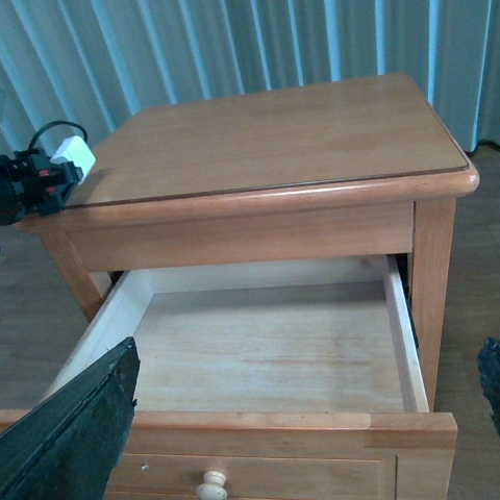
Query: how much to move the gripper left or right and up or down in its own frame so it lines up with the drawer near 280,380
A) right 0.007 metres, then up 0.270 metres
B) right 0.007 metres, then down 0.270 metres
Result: B
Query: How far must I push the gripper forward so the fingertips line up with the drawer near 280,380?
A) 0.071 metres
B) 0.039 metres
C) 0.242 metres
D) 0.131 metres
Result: C
